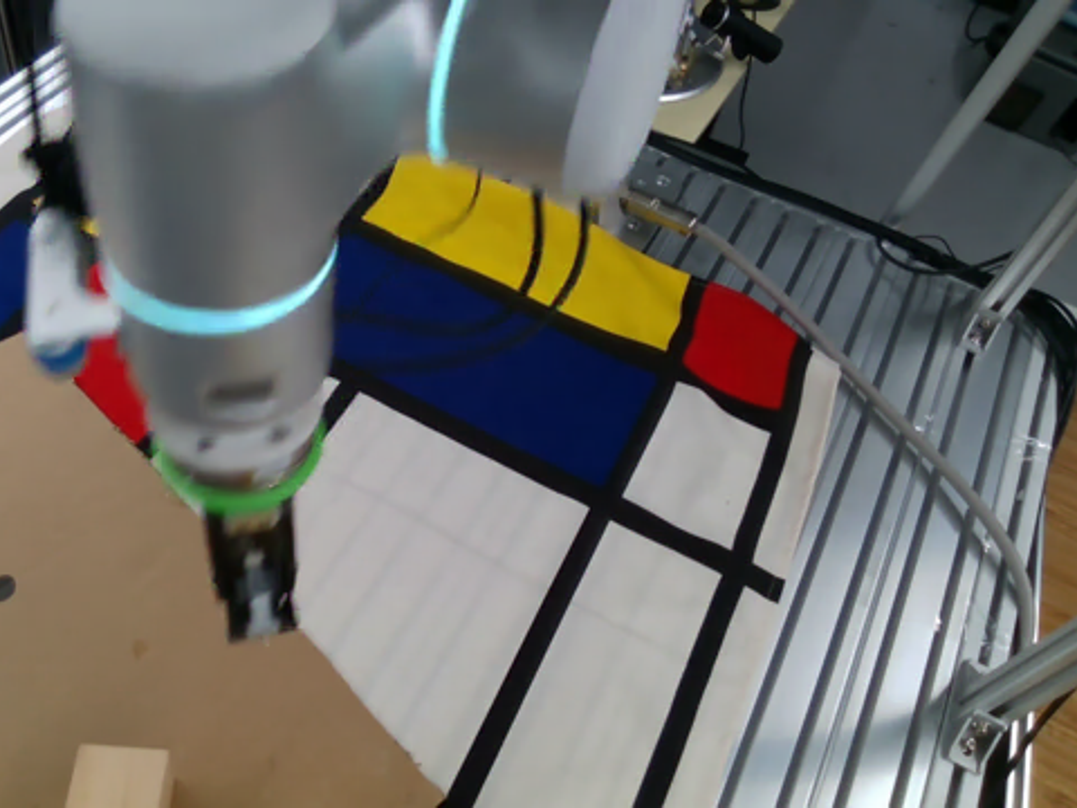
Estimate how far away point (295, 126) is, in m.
0.361
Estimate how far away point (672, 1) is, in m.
0.412
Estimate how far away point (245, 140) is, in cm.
35.1
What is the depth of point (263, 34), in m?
0.326
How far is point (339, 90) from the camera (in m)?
0.375
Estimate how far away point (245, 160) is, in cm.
35.7
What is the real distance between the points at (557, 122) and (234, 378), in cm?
17.2
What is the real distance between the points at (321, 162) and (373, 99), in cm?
3.4
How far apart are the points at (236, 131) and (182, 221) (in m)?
0.043
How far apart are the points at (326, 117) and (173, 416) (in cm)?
16.1
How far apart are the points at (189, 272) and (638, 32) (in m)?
0.198
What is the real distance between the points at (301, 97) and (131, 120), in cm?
5.9
